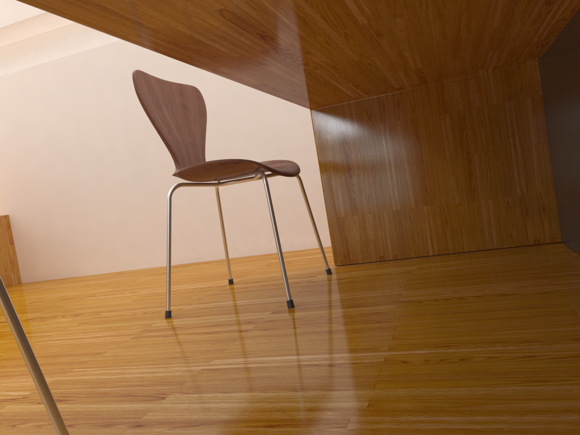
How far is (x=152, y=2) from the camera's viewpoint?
65 centimetres

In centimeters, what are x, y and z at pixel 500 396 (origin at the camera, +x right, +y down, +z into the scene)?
(26, 22, 62)

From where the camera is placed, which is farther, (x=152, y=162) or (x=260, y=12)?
(x=152, y=162)

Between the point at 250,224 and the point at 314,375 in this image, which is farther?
the point at 250,224

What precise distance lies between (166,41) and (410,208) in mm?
1093

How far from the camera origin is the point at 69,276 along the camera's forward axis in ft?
9.47

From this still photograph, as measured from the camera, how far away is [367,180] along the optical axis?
1.71 m

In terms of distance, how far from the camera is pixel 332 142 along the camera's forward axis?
174 centimetres

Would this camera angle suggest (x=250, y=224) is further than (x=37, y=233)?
No

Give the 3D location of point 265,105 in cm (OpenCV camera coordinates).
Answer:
(-12, -54, 241)

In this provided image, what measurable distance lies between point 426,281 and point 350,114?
0.67 metres

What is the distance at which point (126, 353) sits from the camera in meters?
1.09

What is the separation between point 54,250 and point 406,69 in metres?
2.37

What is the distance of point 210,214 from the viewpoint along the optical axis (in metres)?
2.56

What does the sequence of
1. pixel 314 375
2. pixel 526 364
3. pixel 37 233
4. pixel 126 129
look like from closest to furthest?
pixel 526 364, pixel 314 375, pixel 126 129, pixel 37 233

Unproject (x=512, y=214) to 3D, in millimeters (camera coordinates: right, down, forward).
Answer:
(702, -10, 1581)

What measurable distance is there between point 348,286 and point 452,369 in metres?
0.68

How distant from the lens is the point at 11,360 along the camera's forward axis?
1188mm

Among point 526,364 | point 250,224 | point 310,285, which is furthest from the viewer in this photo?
point 250,224

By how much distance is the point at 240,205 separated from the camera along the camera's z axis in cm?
251

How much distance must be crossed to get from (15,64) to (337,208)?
2495mm

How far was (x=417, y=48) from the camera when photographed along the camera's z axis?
1124 mm

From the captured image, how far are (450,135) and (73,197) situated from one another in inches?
83.3
